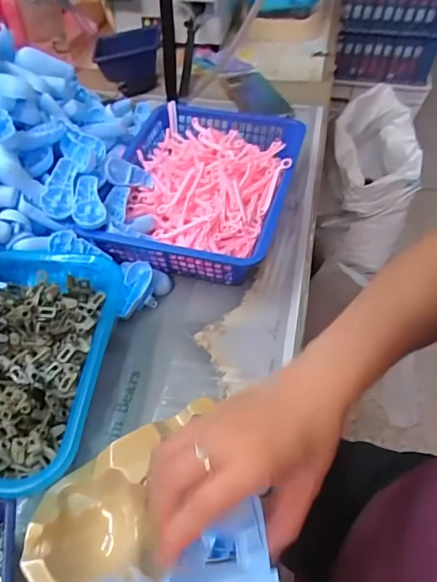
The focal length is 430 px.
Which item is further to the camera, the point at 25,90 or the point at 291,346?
the point at 25,90

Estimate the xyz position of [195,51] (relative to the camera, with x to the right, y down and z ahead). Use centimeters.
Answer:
(-5.0, -43.9, 94.5)

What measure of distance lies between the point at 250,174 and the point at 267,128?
11.8cm

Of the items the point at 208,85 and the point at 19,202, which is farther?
the point at 208,85

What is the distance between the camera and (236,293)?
0.514 m

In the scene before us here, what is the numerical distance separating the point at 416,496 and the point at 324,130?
22.94 inches

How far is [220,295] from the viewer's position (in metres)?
0.513

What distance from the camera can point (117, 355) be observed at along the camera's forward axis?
44.7 cm

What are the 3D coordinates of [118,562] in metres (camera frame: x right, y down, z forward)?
(-0.073, 0.197, 0.275)

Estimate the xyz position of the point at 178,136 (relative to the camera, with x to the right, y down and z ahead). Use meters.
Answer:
(-0.058, -0.197, 0.639)

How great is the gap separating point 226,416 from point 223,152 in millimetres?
407

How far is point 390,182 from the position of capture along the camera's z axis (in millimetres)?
1159

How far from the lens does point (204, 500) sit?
0.217 m

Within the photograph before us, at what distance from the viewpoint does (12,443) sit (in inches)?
13.12

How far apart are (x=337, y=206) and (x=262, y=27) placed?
46.3cm

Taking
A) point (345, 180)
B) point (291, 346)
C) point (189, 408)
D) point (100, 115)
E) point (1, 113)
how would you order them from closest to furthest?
point (189, 408)
point (291, 346)
point (1, 113)
point (100, 115)
point (345, 180)

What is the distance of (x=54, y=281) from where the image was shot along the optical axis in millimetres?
479

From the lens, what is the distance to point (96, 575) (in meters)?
0.272

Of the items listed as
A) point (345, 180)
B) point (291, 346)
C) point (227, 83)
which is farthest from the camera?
point (345, 180)

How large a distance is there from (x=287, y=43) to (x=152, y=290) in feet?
2.370

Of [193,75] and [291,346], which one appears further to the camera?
[193,75]

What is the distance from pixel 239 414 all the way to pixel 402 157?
124.2 centimetres

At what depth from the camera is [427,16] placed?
55.05 inches
